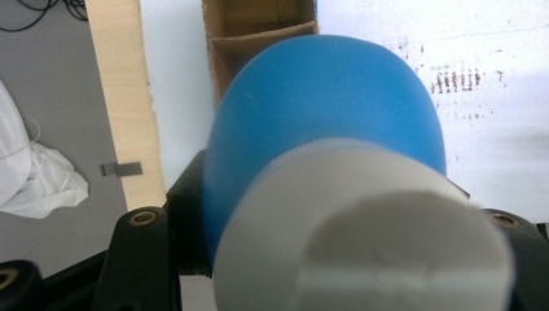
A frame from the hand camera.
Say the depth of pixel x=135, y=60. That's 42.4 cm.
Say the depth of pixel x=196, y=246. That's 9.3 cm.
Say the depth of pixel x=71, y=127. That's 110.5 cm.
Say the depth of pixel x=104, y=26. That's 41.7 cm.
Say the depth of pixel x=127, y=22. That's 41.4 cm.
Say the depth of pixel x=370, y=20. That's 39.5 cm.
